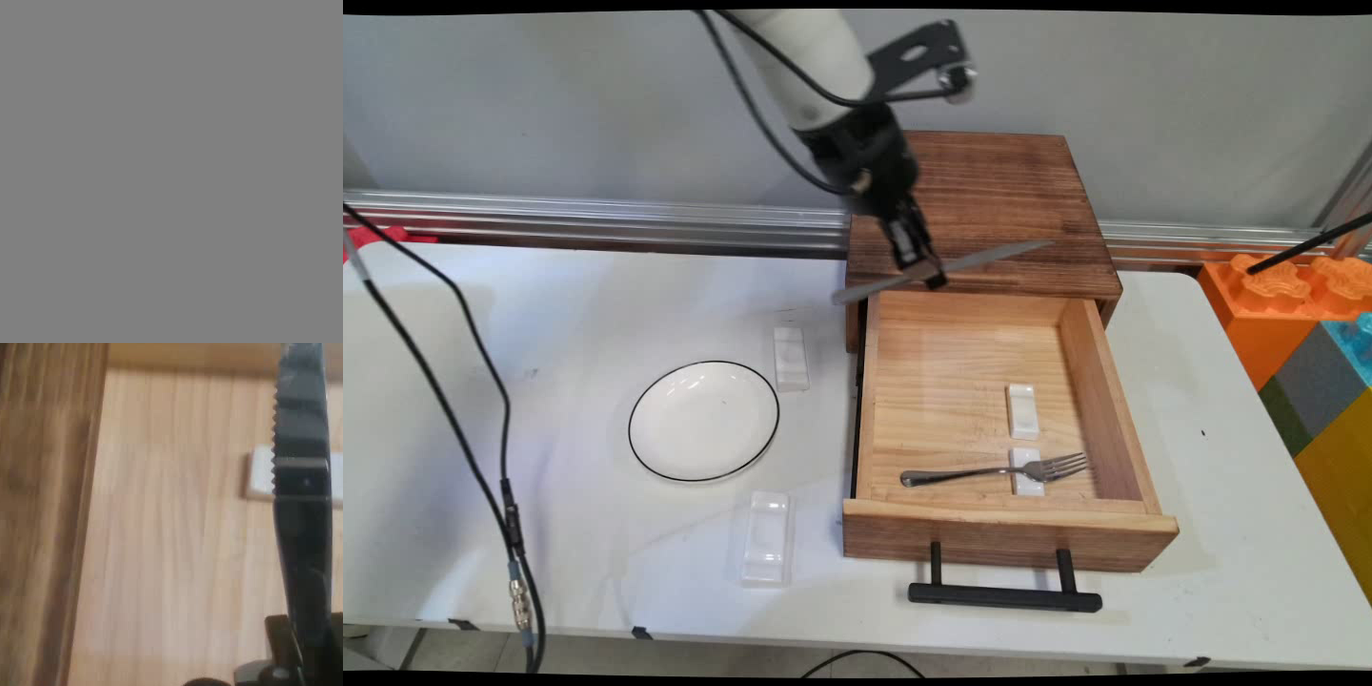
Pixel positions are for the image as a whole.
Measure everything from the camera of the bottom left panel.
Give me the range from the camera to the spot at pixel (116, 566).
Its depth is about 41.9 centimeters.

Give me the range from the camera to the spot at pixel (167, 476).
Its depth is about 43.3 centimeters.

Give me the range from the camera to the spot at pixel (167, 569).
Its depth is about 41.6 centimeters.

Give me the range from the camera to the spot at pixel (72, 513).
Its depth is about 31.6 centimeters.

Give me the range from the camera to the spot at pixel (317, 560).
Its depth is about 16.4 centimeters.

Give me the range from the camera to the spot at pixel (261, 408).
Its depth is about 44.3 centimeters.

